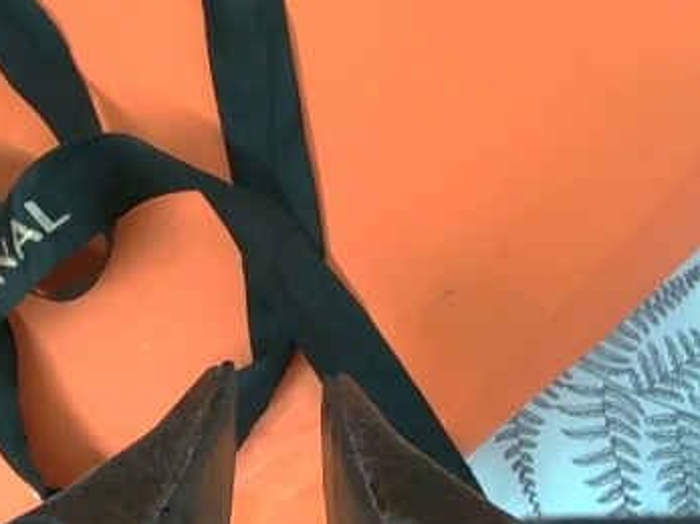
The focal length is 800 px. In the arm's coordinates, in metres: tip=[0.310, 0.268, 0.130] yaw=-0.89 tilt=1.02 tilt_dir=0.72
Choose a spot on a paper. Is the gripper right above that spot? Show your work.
Paper: pixel (565, 51)
Spot straight below the gripper: (300, 396)
Offset right in the image ≈ 0.074 m
Offset up in the image ≈ 0.095 m
Image right, in the arm's axes = (cos(yaw), sin(yaw)) = (cos(-0.89), sin(-0.89)) = (0.629, -0.777)
Image up, in the arm's axes = (-sin(yaw), cos(yaw)) = (0.777, 0.629)
Move = offset right * image right + offset up * image up = 0.074 * (0.629, -0.777) + 0.095 * (0.777, 0.629) = (0.120, 0.002) m
Target = tip + move = (0.310, 0.268) + (0.120, 0.002) = (0.430, 0.270) m
Length of the move = sqrt(0.120^2 + 0.002^2) = 0.120 m
Lined up (within 0.02 m)? 0.120 >= 0.02, so no
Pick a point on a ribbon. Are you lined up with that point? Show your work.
Ribbon: pixel (245, 71)
Spot straight below the gripper: (300, 396)
Offset right in the image ≈ -0.015 m
Offset up in the image ≈ 0.093 m
Image right, in the arm's axes = (cos(yaw), sin(yaw)) = (cos(-0.89), sin(-0.89)) = (0.629, -0.777)
Image up, in the arm's axes = (-sin(yaw), cos(yaw)) = (0.777, 0.629)
Move = offset right * image right + offset up * image up = -0.015 * (0.629, -0.777) + 0.093 * (0.777, 0.629) = (0.063, 0.070) m
Target = tip + move = (0.310, 0.268) + (0.063, 0.070) = (0.373, 0.338) m
Length of the move = sqrt(0.063^2 + 0.070^2) = 0.094 m
Lined up (within 0.02 m)? 0.094 >= 0.02, so no
